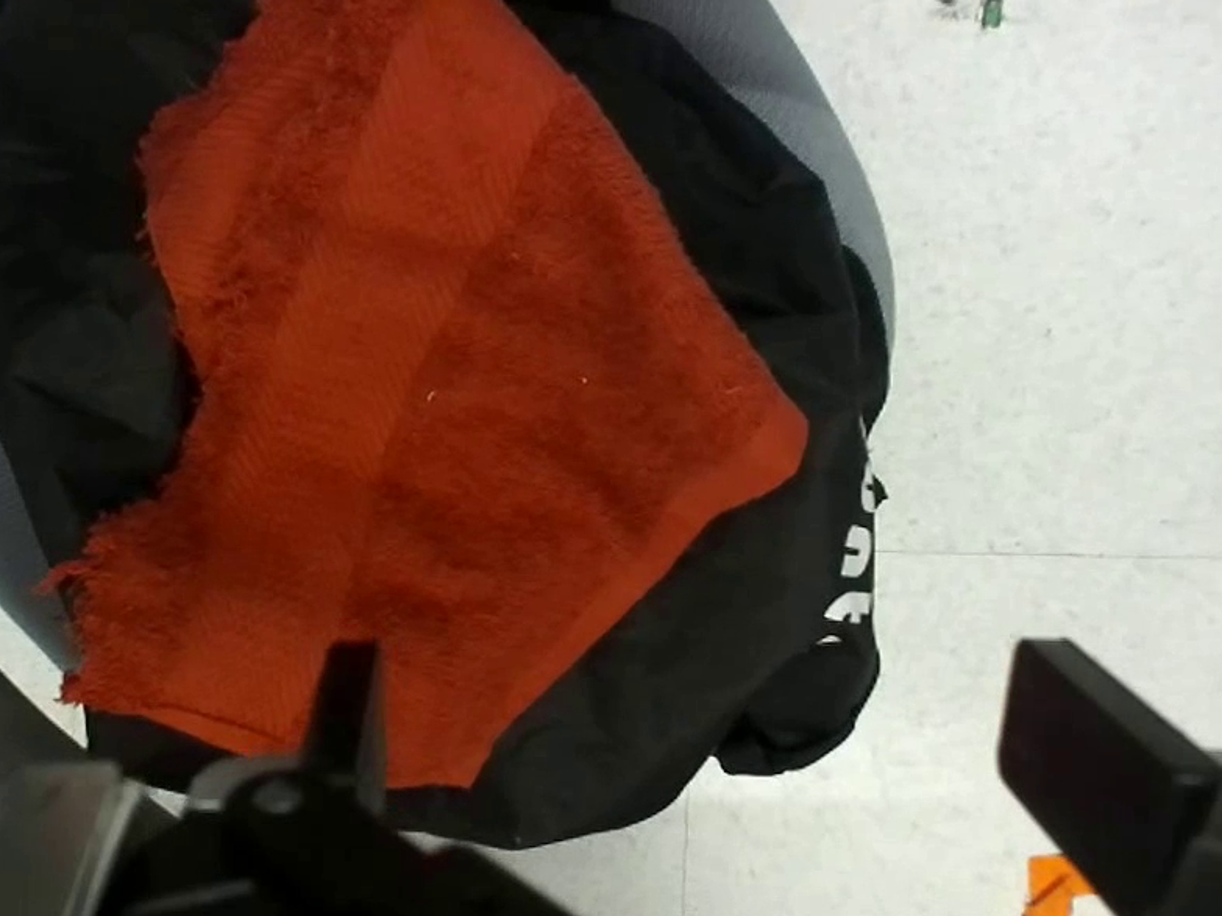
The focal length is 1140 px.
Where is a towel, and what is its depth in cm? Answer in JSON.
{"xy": [493, 415], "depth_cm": 40.7}
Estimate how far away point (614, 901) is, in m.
1.190
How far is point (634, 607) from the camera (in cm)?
45.2
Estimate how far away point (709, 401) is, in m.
0.366
